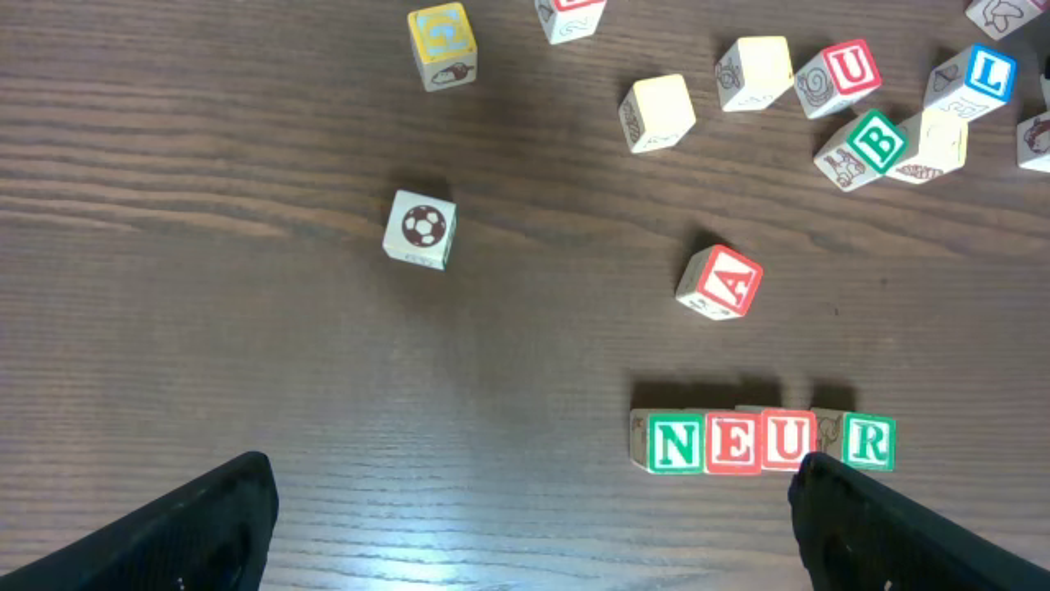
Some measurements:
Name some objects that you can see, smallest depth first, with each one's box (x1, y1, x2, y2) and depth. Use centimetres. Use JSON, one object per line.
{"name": "wooden letter block", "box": [382, 190, 456, 271], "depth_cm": 26.3}
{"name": "wooden letter block", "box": [630, 409, 705, 474], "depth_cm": 26.5}
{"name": "wooden letter block", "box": [705, 412, 765, 476], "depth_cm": 27.0}
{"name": "wooden letter block", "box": [761, 409, 819, 471], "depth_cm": 27.3}
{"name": "wooden letter block", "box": [409, 2, 477, 92], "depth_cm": 27.6}
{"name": "wooden letter block", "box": [843, 412, 896, 471], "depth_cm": 27.8}
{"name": "wooden letter block", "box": [676, 245, 763, 320], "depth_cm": 27.8}
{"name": "wooden letter block", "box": [810, 407, 847, 460], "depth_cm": 28.6}
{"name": "wooden letter block", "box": [620, 74, 696, 154], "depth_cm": 28.6}
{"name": "wooden letter block", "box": [715, 36, 794, 112], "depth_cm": 29.7}
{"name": "wooden letter block", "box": [814, 110, 907, 192], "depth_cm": 29.9}
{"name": "wooden letter block", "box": [796, 39, 881, 118], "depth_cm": 30.3}
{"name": "wooden letter block", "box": [888, 110, 968, 184], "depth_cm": 30.5}
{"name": "wooden letter block", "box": [924, 44, 1017, 121], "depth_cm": 31.4}

